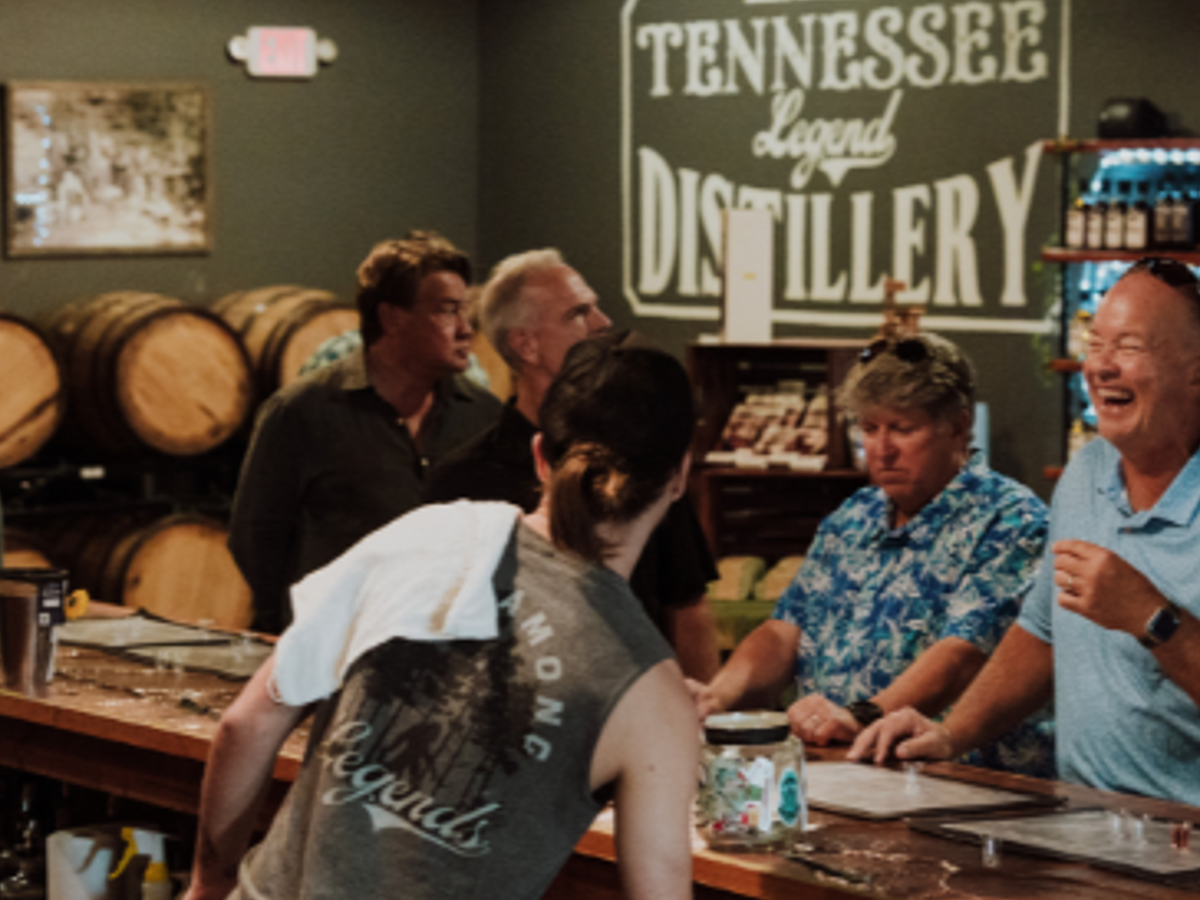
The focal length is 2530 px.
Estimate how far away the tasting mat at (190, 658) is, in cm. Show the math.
Edge pixels: (124, 653), (272, 653)
Real span ≈ 27.2 cm
Span in pixels = 272 - 124 = 148 px
Distance = focal length * real span / span in pixels = 2530 * 27.2 / 148 = 465.0 cm
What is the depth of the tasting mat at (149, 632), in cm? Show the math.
Edge pixels: (63, 642), (240, 634)
Real span ≈ 34.7 cm
Span in pixels = sqrt((240 - 63)^2 + (642 - 634)^2) = 177 px
Distance = focal length * real span / span in pixels = 2530 * 34.7 / 177 = 496.0 cm
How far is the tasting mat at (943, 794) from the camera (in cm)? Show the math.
Edge pixels: (804, 779), (1051, 803)
Real span ≈ 33.2 cm
Span in pixels = sqrt((1051 - 804)^2 + (803 - 779)^2) = 248 px
Distance = focal length * real span / span in pixels = 2530 * 33.2 / 248 = 338.7 cm
